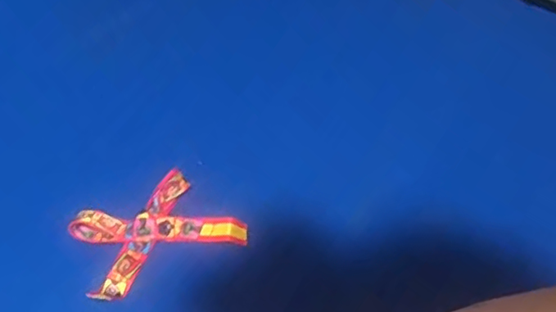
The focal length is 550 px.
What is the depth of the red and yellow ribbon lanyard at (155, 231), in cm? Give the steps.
Edge pixels: (86, 295), (246, 225)
Physical span ≈ 13.8 cm
Span in pixels = sqrt((246 - 86)^2 + (295 - 225)^2) = 175 px
Distance = focal length * physical span / span in pixels = 550 * 13.8 / 175 = 43.4 cm
